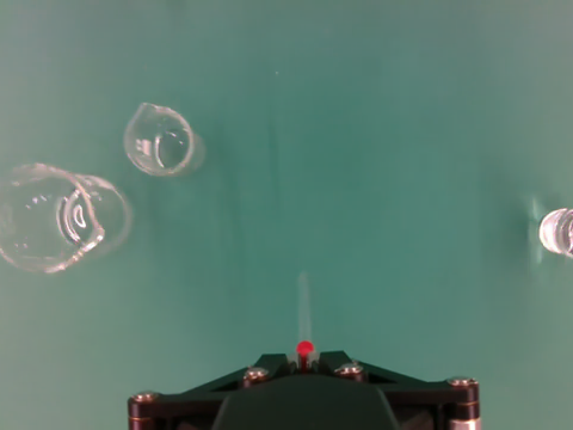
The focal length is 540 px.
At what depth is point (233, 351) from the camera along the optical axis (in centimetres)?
55.5

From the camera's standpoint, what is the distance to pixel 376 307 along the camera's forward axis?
54.6 centimetres

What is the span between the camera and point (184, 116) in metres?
0.553

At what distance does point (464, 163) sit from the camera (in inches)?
21.18

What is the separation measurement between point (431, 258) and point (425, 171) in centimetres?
8.9

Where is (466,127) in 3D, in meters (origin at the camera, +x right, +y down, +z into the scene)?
(0.181, -0.088, 0.537)

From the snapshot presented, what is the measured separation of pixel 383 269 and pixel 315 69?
0.699ft

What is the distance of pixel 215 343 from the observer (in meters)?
0.556

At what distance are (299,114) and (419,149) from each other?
0.127 metres

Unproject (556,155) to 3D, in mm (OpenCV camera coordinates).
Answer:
(271, -59, 533)

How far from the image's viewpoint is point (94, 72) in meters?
0.556

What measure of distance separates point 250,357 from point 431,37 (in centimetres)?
37.2

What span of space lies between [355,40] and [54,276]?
1.275 feet

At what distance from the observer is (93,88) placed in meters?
0.556

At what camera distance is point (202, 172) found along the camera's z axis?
0.553 metres

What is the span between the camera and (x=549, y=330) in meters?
0.537

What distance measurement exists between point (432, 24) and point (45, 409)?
556 millimetres

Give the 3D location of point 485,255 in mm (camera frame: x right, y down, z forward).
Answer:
(201, 41, 539)
